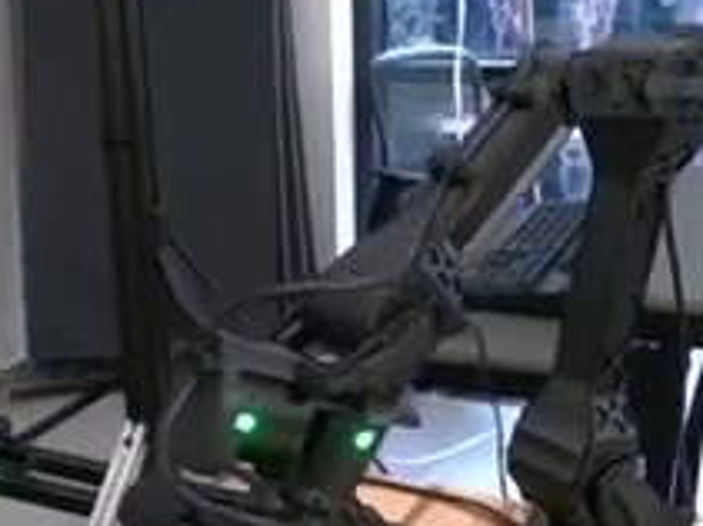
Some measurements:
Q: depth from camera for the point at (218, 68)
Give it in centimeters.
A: That's 344.7 centimeters.
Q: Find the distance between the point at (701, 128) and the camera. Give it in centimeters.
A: The camera is 70.7 centimeters from the point at (701, 128).
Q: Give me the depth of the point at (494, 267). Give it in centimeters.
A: I'd estimate 137.4 centimeters.
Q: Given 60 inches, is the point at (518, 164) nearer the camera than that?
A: Yes
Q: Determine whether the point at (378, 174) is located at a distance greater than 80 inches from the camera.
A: Yes
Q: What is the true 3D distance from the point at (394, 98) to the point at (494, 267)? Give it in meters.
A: ~2.585 meters
